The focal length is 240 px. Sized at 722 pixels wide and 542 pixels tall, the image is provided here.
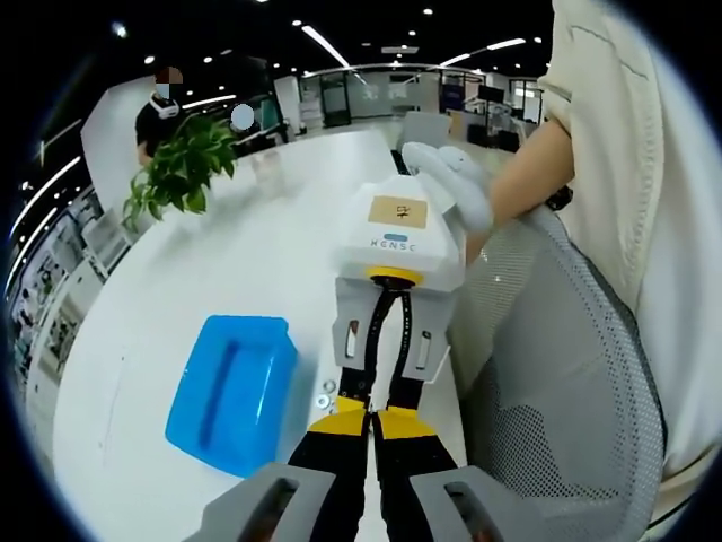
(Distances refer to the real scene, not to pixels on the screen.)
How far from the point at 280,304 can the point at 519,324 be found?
1.025ft

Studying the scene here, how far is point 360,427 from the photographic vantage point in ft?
0.29

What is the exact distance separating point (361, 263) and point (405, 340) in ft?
0.24

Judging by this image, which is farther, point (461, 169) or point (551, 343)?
point (551, 343)

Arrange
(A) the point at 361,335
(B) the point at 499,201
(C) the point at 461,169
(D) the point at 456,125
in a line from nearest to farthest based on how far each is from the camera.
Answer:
(C) the point at 461,169, (A) the point at 361,335, (B) the point at 499,201, (D) the point at 456,125

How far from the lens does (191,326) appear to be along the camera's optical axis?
1.003 ft

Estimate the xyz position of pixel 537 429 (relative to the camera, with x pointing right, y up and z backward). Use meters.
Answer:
(0.161, -0.132, -0.166)

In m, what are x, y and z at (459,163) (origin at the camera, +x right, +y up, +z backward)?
(0.038, 0.059, -0.089)

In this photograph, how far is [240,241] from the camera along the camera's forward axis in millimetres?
461

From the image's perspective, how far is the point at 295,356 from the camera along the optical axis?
0.26m

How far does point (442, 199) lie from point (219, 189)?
1114 millimetres

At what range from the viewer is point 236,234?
488 millimetres

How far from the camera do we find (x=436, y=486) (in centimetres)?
4.8

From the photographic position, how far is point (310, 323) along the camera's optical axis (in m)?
0.30

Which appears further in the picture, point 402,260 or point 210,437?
point 210,437

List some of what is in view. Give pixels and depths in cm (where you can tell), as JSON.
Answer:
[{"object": "blue container", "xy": [231, 390], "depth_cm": 23.3}, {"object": "grey mesh chair", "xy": [564, 374]}]

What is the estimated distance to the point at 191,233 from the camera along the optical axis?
550 mm
